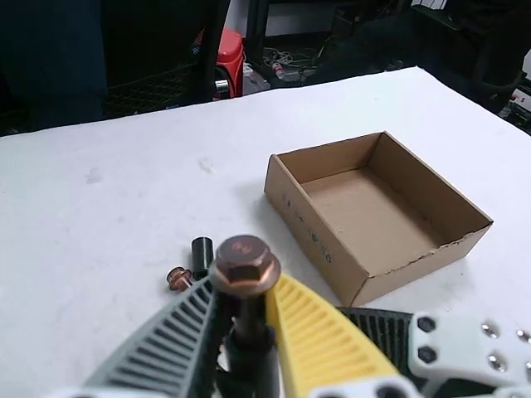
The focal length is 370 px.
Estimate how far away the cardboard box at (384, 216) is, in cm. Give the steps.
True span ≈ 18.2 cm
Edge pixels: (334, 143), (424, 274)
Span in pixels = √((424 − 334)² + (274 − 143)²) = 159 px
Distance from the camera = focal length × true span ÷ span in pixels = 370 × 18.2 ÷ 159 = 42.4 cm
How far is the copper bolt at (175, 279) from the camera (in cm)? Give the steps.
True span ≈ 2.1 cm
Edge pixels: (167, 279), (189, 279)
Span in pixels = 189 − 167 = 22 px
Distance from the camera = focal length × true span ÷ span in pixels = 370 × 2.1 ÷ 22 = 35.3 cm
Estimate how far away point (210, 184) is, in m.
0.445
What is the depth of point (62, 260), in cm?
35.1
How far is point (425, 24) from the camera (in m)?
1.524
